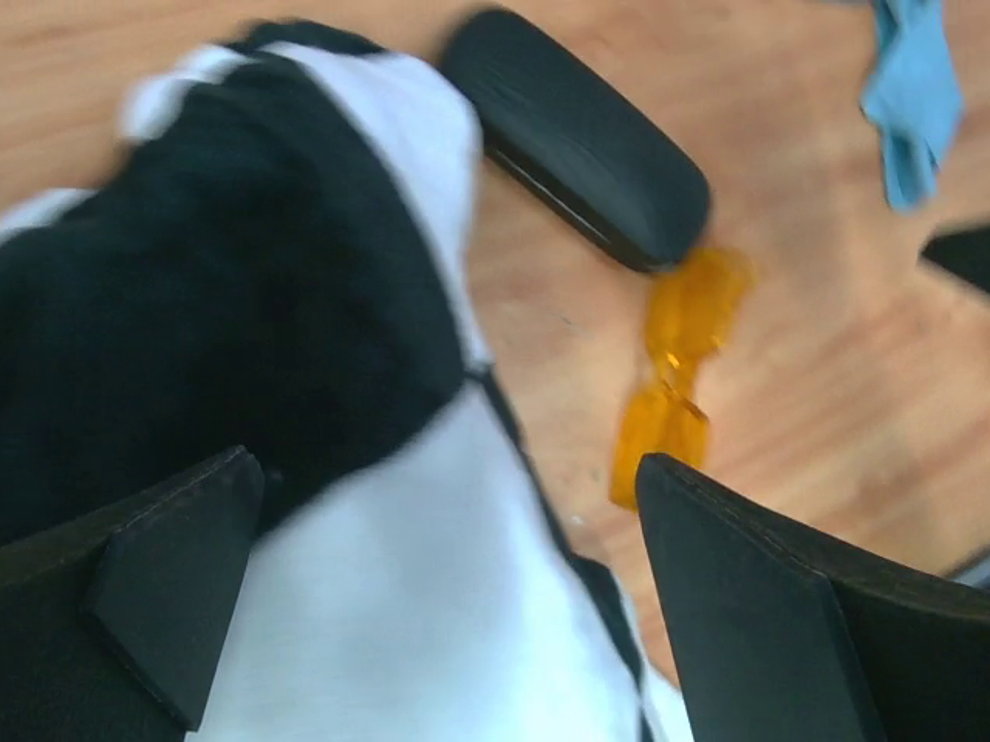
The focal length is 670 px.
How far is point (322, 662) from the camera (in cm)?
15.0
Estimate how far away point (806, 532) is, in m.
0.098
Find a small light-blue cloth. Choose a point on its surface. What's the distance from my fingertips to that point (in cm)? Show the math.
Where the fingertips would meet: pixel (443, 460), depth ≈ 14.9 cm
Small light-blue cloth: pixel (910, 93), depth ≈ 38.9 cm
Forward = object depth − fingertip depth = 38.9 − 14.9 = 24.0 cm
Right of the fingertips ≈ 27.4 cm
Down from the fingertips ≈ -18.6 cm
Total distance = √(forward² + right² + down²) = √(24.0² + 27.4² + (-18.6)²) = 40.9 cm
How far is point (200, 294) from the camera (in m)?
0.157
